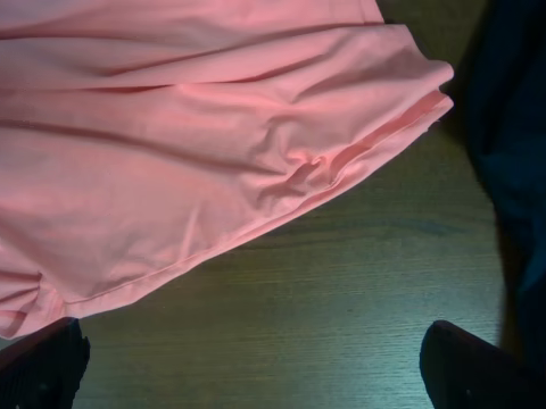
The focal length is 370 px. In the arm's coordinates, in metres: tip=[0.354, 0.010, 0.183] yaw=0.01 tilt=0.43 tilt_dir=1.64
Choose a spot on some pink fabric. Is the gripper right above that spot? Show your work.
Pink fabric: pixel (125, 130)
Spot straight below the gripper: (260, 248)
Error right in the image: about -0.108 m
Error up in the image: about 0.093 m
Image right, in the arm's axes = (cos(yaw), sin(yaw)) = (cos(0.01), sin(0.01)) = (1.000, 0.010)
Image up, in the arm's axes = (-sin(yaw), cos(yaw)) = (-0.010, 1.000)
Move = error right * image right + error up * image up = -0.108 * (1.000, 0.010) + 0.093 * (-0.010, 1.000) = (-0.109, 0.092) m
Target = tip + move = (0.354, 0.010) + (-0.109, 0.092) = (0.245, 0.102) m
Length of the move = sqrt((-0.109)^2 + 0.092^2) = 0.143 m
Lined up (within 0.02 m)? 0.143 >= 0.02, so no
